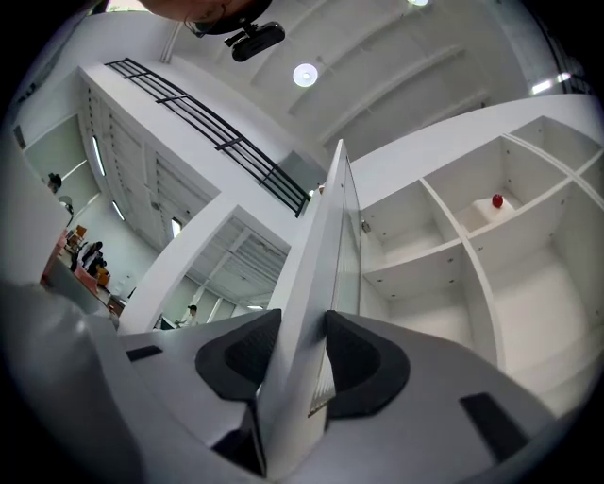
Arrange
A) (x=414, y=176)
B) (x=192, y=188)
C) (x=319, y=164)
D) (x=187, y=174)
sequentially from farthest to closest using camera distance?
(x=319, y=164)
(x=192, y=188)
(x=187, y=174)
(x=414, y=176)

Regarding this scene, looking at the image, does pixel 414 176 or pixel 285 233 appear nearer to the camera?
pixel 414 176

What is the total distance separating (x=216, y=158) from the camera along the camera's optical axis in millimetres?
1408

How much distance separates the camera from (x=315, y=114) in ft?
11.106

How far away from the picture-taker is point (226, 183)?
139.1 cm

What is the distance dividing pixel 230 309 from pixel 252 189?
21.035 ft

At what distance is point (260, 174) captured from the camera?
2.129 meters

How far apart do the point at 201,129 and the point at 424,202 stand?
9.366 ft

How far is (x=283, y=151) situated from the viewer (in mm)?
3127

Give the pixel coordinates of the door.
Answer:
(316, 285)

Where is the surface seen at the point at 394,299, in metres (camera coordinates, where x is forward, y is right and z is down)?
(0.449, 0.335, 0.216)

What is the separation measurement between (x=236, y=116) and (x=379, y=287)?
3.926m

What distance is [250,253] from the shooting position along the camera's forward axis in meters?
2.550

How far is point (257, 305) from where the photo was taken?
5152mm

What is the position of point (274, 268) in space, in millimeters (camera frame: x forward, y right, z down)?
(2772, -579, 575)

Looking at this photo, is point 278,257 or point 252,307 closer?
point 278,257

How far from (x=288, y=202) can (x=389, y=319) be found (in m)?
2.136

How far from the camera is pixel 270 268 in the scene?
2.807m
